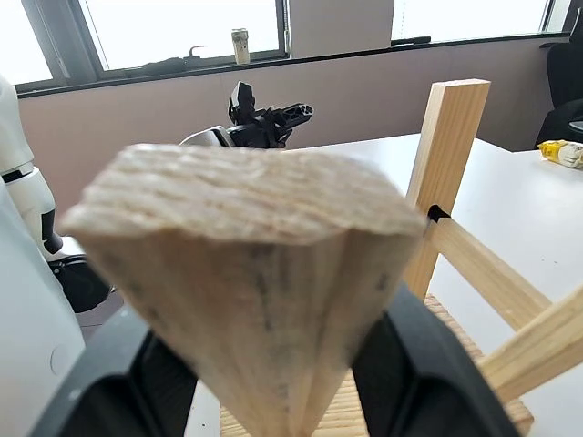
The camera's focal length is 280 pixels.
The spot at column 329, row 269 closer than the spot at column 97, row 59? Yes.
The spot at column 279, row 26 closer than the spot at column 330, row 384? No.
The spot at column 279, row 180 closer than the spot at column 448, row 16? Yes.
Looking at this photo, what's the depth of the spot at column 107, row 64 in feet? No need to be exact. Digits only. 4
